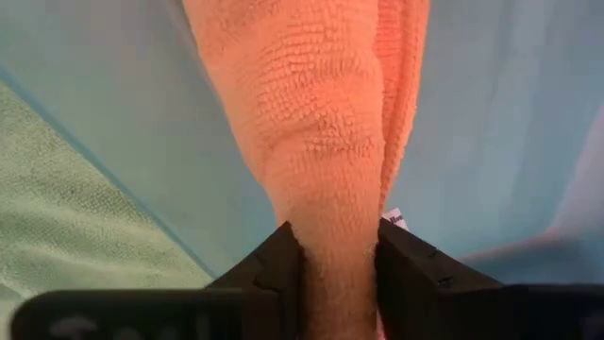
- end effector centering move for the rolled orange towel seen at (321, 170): 6 millimetres to the left and 26 millimetres up
